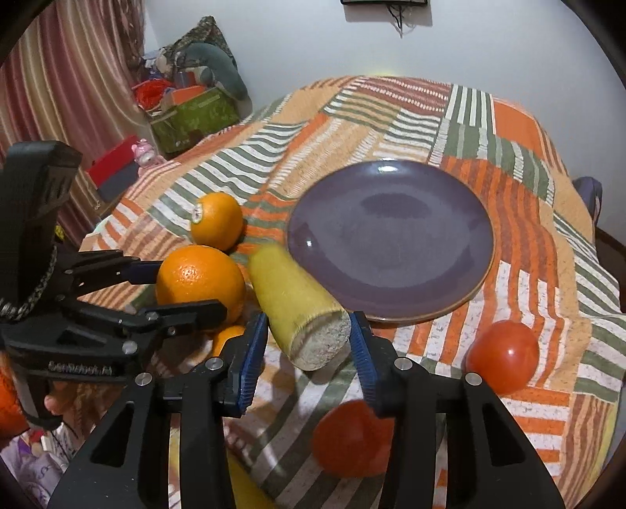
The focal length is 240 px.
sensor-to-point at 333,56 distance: 91.6 centimeters
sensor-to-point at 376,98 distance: 36.6 centimeters
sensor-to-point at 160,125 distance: 115.6 centimeters
